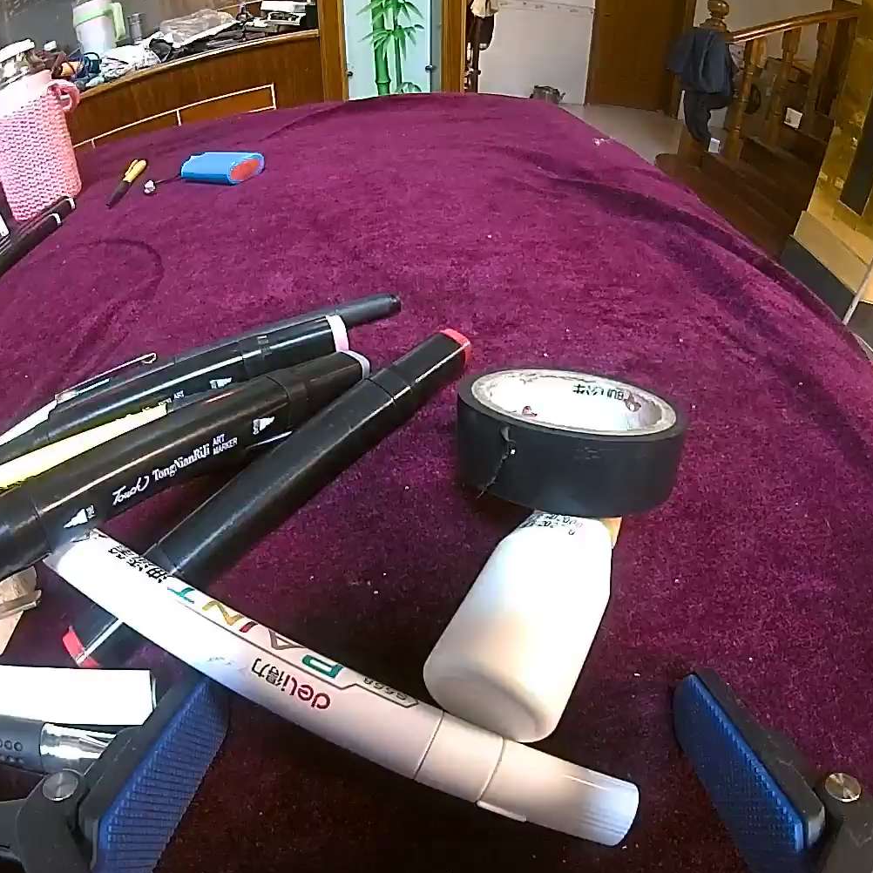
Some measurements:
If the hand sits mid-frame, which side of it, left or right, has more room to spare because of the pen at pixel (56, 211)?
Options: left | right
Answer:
right
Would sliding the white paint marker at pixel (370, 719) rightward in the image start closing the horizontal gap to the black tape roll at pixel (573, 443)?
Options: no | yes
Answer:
yes
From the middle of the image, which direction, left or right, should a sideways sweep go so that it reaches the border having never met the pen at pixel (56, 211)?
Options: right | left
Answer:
right
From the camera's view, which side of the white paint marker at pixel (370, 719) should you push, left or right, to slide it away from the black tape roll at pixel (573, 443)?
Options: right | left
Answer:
right
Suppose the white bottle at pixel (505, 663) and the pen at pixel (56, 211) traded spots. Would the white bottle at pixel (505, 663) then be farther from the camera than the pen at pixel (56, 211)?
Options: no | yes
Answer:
yes
